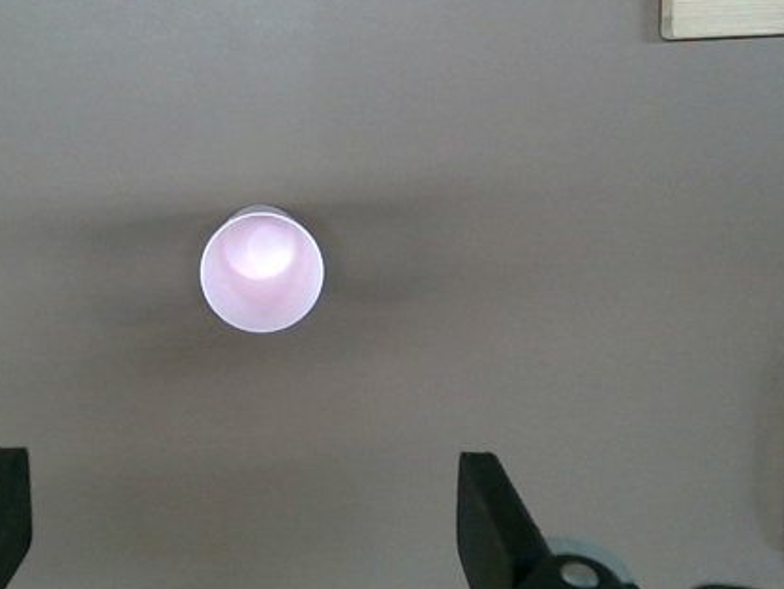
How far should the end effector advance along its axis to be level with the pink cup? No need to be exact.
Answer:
0.36 metres
